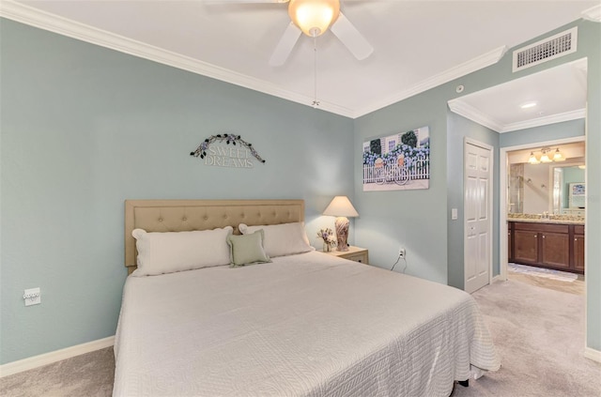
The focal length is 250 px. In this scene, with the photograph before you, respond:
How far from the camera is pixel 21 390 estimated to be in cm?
168

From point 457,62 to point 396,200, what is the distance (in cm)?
169

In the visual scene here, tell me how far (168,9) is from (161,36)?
379mm

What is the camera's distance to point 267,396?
804 millimetres

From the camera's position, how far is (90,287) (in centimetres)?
214

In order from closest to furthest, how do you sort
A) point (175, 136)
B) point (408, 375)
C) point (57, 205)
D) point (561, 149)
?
point (408, 375), point (57, 205), point (175, 136), point (561, 149)

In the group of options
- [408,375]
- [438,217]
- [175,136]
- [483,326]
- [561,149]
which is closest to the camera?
[408,375]

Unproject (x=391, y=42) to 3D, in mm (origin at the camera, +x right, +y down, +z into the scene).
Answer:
(815, -1401, 2266)

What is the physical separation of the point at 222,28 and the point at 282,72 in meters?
0.84

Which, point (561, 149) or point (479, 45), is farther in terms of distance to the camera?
point (561, 149)

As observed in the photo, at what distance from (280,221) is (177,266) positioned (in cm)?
133

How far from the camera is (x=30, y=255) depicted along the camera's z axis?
6.33ft

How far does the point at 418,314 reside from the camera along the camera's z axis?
1.35 m

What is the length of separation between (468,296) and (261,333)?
1349mm

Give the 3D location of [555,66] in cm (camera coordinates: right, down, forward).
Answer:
(214, -111, 212)

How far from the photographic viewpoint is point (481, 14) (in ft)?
6.38

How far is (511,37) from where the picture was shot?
2.21m

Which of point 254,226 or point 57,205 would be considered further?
point 254,226

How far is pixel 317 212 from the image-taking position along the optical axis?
11.9 ft

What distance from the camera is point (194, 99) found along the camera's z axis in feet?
8.61

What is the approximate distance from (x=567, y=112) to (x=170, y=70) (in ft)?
15.9

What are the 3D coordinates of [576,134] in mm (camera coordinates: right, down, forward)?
(3618, -838, 3309)

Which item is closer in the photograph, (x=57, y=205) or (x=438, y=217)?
(x=57, y=205)
